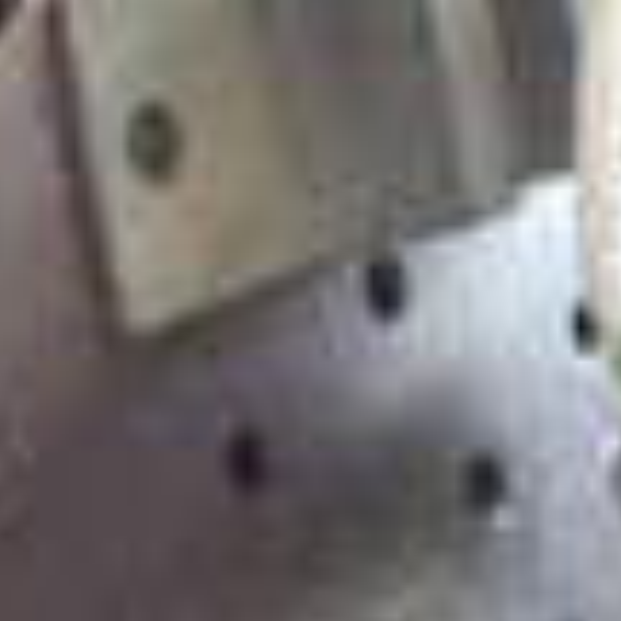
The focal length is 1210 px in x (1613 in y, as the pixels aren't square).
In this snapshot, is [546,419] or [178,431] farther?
[546,419]

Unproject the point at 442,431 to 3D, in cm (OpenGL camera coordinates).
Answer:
(1.7, -1.2, -15.7)

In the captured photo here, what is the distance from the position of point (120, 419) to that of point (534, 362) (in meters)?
0.062

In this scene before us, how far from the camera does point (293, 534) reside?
0.477ft

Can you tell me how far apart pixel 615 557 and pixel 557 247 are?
0.036 m

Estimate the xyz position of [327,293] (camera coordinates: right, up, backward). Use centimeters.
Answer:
(0.2, 0.2, -14.9)

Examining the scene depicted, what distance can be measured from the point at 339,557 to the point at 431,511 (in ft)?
0.048

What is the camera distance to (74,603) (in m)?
0.130

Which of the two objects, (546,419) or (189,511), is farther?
(546,419)

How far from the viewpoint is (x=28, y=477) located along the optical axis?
128 mm

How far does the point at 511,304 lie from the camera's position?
6.47 inches

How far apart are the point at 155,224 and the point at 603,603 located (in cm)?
8.2

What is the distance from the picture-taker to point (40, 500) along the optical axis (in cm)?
12.8

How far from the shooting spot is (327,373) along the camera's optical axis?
0.148 metres

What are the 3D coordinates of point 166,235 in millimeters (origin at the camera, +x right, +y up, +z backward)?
(-16, 6, -133)

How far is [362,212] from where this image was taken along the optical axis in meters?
0.139

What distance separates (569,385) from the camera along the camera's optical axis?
17.0 cm

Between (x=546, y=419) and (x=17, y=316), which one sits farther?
(x=546, y=419)

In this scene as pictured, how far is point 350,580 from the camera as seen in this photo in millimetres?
149

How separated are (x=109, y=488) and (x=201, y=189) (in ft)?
0.089

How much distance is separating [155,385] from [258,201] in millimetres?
20
